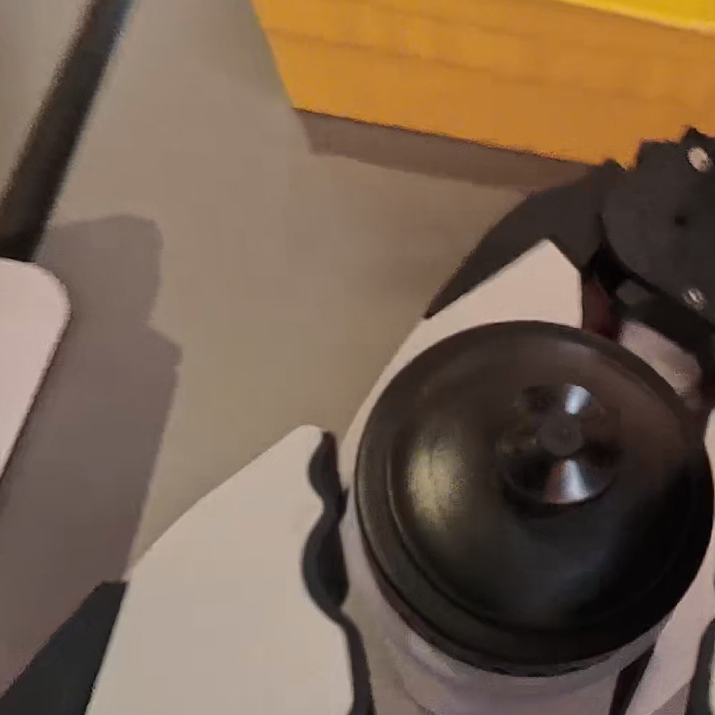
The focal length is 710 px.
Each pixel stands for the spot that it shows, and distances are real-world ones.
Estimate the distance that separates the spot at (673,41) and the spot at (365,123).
17.7 cm

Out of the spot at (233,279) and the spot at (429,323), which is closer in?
the spot at (429,323)

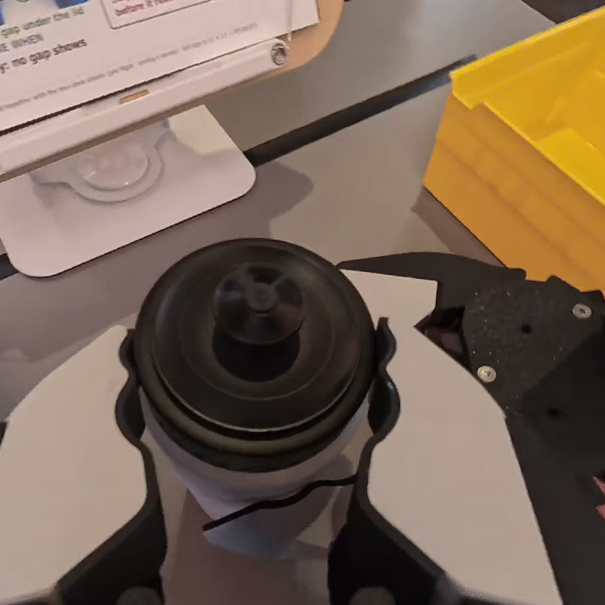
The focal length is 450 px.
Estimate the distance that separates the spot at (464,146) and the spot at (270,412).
34.3 cm

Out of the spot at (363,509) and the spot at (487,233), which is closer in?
the spot at (363,509)

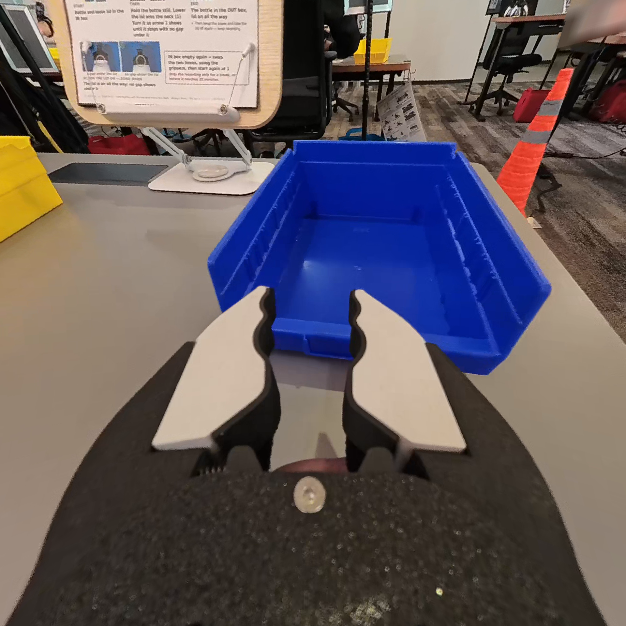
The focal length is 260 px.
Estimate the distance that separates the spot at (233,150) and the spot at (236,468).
314.5 cm

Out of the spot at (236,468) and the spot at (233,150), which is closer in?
the spot at (236,468)

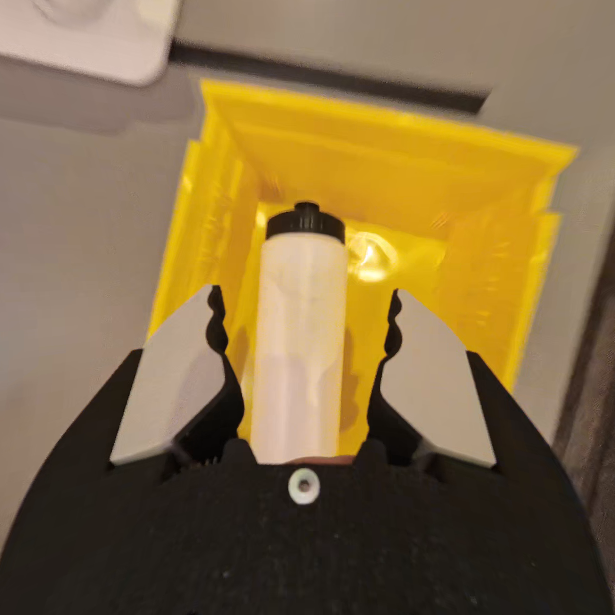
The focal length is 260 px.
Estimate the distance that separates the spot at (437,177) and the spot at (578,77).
20.0 cm

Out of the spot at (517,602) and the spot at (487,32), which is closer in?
the spot at (517,602)

